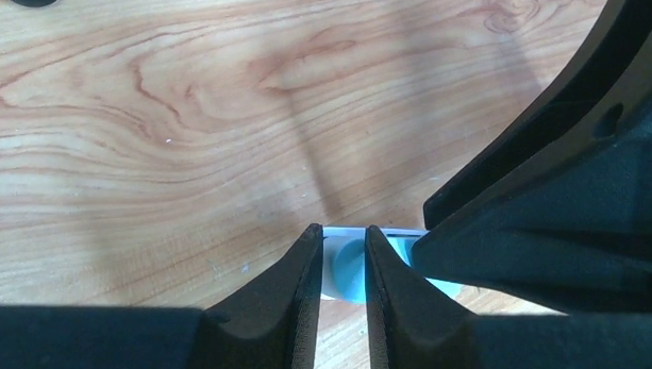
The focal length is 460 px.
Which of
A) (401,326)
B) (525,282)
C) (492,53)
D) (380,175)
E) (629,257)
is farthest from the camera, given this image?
(492,53)

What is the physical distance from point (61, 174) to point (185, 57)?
0.186ft

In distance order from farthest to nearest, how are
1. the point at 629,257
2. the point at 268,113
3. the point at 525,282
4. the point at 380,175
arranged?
1. the point at 380,175
2. the point at 268,113
3. the point at 525,282
4. the point at 629,257

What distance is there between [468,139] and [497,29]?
63 millimetres

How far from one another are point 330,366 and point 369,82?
0.388ft

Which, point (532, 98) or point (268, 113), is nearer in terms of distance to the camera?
point (268, 113)

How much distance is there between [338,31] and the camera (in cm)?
19.2

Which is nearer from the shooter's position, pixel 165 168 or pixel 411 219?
pixel 165 168

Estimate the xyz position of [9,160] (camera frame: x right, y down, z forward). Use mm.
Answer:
(-96, -7, 141)

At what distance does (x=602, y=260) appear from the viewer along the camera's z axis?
0.397 feet

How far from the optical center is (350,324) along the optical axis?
7.38 inches

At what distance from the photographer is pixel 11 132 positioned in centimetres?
14.1

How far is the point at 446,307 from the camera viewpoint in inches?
3.26

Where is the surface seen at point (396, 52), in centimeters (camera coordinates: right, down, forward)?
(3.2, -5.9, 20.4)

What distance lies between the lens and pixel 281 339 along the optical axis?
2.46 inches

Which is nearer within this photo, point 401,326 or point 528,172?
point 401,326

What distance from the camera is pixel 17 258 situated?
0.14m

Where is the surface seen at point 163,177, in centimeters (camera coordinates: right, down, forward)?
(-5.6, -0.3, 16.0)

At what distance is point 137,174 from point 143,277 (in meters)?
0.03

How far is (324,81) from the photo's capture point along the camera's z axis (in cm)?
18.8

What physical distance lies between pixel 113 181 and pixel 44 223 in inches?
0.92

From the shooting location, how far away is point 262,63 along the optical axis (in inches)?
6.97

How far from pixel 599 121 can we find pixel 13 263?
16.7 centimetres
